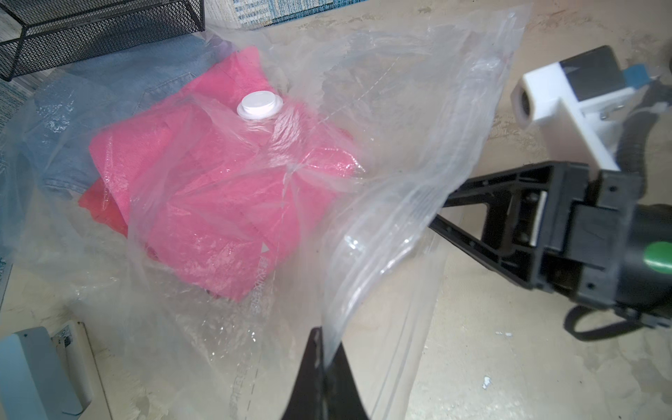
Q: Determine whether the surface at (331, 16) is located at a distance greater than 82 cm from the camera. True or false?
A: False.
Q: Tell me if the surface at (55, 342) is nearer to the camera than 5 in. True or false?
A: False.
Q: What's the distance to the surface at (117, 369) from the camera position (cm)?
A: I'd estimate 27.9 cm.
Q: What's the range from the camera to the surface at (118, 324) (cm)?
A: It's 29.6 cm away.
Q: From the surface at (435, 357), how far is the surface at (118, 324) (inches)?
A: I'd say 15.1 in.
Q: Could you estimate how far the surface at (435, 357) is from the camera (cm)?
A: Its depth is about 25.2 cm.
